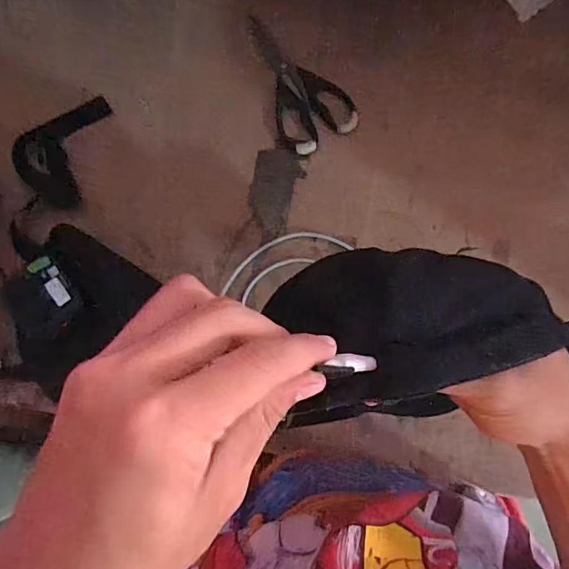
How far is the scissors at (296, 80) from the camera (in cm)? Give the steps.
Opposite edges: (248, 25), (358, 118)
Physical size across the line of sight ≈ 18.6 cm
Size in pixels = √((358 − 248)² + (118 − 25)²) = 144 px
Focal length ≈ 480 px
Distance from the camera = focal length × physical size / size in pixels = 480 × 18.6 / 144 = 62.0 cm
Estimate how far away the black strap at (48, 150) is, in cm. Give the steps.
Opposite edges: (98, 96), (58, 210)
Physical size across the line of sight ≈ 14.8 cm
Size in pixels = √((98 − 58)² + (210 − 96)²) = 121 px
Distance from the camera = focal length × physical size / size in pixels = 480 × 14.8 / 121 = 58.7 cm
